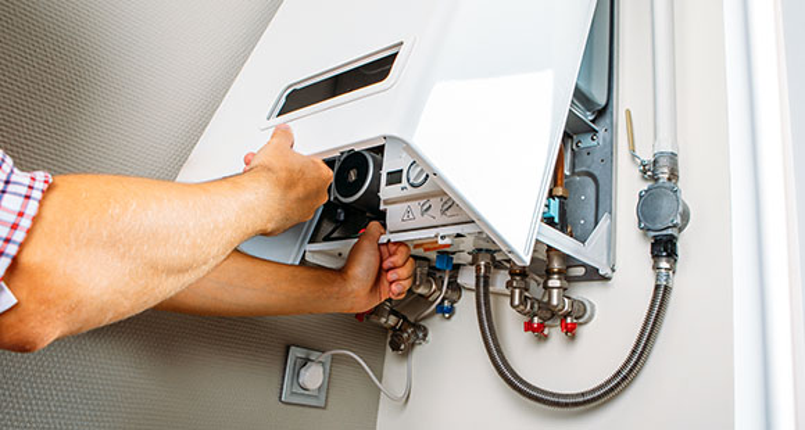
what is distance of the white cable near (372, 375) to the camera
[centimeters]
I'd say 114 centimeters.
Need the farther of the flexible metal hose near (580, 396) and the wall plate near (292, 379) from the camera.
The wall plate is the more distant one.
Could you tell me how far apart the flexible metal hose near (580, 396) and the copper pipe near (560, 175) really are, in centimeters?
Looks like 28 centimeters.
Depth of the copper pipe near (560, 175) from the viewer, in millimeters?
978 millimeters or so.
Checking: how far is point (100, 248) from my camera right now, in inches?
Around 24 inches.
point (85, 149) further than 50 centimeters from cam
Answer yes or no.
yes
